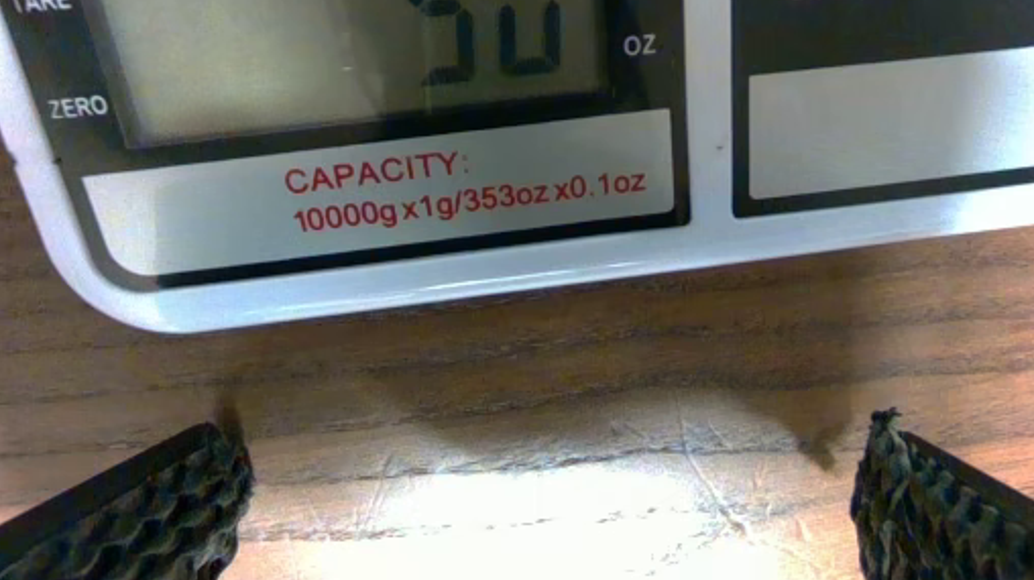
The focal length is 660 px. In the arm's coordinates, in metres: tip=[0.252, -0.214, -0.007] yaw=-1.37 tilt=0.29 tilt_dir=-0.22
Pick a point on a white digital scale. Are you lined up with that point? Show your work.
White digital scale: at (375, 90)
Spot straight below the gripper: (542, 445)
Error right in the picture ≈ -0.020 m
Error up in the picture ≈ 0.053 m
Picture right, in the arm's axes = (cos(yaw), sin(yaw)) = (cos(-1.37), sin(-1.37)) = (0.199, -0.980)
Picture up, in the arm's axes = (-sin(yaw), cos(yaw)) = (0.980, 0.199)
Move = error right × picture right + error up × picture up = -0.020 × (0.199, -0.980) + 0.053 × (0.980, 0.199) = (0.048, 0.030) m
New position = tip + move = (0.252, -0.214) + (0.048, 0.030) = (0.300, -0.184) m
Distance to move = √(0.048² + 0.030²) = 0.057 m
Lined up (within 0.02 m)? 0.057 ≥ 0.02, so no
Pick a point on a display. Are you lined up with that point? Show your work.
Display: at (290, 25)
Spot straight below the gripper: (542, 445)
Error right in the picture ≈ -0.029 m
Error up in the picture ≈ 0.060 m
Picture right, in the arm's axes = (cos(yaw), sin(yaw)) = (cos(-1.37), sin(-1.37)) = (0.199, -0.980)
Picture up, in the arm's axes = (-sin(yaw), cos(yaw)) = (0.980, 0.199)
Move = error right × picture right + error up × picture up = -0.029 × (0.199, -0.980) + 0.060 × (0.980, 0.199) = (0.053, 0.040) m
New position = tip + move = (0.252, -0.214) + (0.053, 0.040) = (0.305, -0.174) m
Distance to move = √(0.053² + 0.040²) = 0.066 m
Lined up (within 0.02 m)? 0.066 ≥ 0.02, so no
